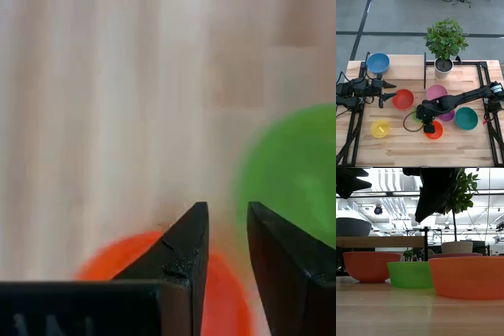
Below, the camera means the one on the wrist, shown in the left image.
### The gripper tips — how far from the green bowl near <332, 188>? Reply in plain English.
Right now, the green bowl near <332, 188> is 5.4 inches from the gripper tips.

